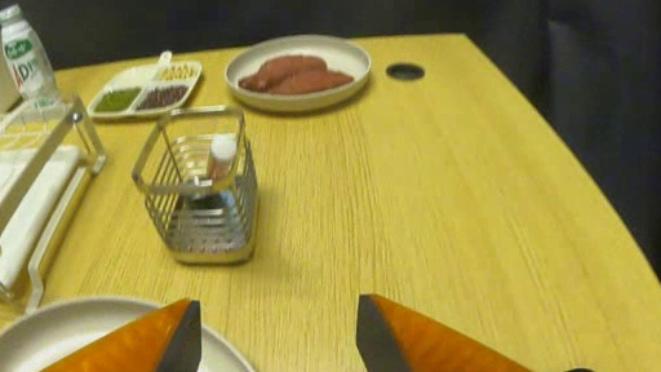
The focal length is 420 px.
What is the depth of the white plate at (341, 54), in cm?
58.6
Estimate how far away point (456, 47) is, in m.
0.611
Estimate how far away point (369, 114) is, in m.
0.476
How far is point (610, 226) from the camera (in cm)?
27.4
